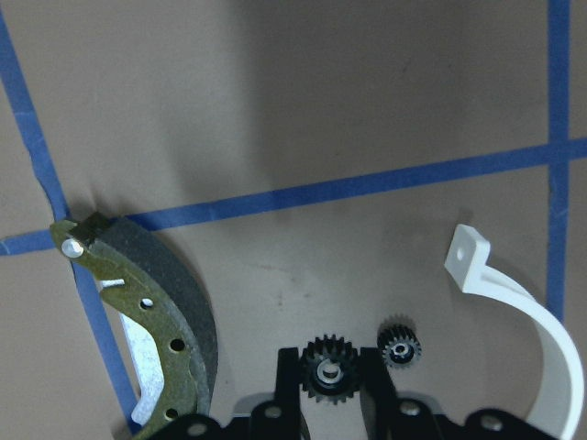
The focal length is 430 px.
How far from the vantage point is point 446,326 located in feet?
0.765

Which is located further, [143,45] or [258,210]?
[258,210]

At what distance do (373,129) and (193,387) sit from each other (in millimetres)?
153

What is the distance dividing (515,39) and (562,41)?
22mm

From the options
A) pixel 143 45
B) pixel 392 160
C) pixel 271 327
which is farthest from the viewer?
pixel 271 327

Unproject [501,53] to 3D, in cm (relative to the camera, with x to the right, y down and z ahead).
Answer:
(9.2, -7.5, 18.9)

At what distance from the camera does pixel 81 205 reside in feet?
0.663

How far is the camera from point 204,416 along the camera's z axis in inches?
4.34

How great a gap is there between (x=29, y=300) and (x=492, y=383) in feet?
0.845

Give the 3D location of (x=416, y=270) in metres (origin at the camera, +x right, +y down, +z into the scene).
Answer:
(0.063, 0.026, 0.221)

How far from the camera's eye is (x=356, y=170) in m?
0.203

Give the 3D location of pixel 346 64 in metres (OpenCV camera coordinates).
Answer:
(0.022, -0.069, 0.188)

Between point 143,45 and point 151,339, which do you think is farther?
point 151,339

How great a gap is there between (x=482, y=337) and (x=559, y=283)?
49mm

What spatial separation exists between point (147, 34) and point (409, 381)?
0.223 meters

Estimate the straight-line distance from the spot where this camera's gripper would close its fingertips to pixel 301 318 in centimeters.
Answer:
6.8

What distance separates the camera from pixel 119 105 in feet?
0.619

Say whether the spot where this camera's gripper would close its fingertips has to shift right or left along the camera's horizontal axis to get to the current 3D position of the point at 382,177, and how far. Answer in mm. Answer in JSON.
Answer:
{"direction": "right", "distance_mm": 29}

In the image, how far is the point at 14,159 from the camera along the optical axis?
0.194 metres

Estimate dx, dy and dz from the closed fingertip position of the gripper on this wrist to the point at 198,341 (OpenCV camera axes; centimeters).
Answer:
(-5.7, -0.3, 3.4)

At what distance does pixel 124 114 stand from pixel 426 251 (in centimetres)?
16.0

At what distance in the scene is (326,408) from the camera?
0.376 ft

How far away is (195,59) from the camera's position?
0.604ft

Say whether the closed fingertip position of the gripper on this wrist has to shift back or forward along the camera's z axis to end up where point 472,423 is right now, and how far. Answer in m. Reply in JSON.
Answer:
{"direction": "back", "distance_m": 0.056}

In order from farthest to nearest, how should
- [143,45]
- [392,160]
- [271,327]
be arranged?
[271,327] → [392,160] → [143,45]

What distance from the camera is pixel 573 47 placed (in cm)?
19.0
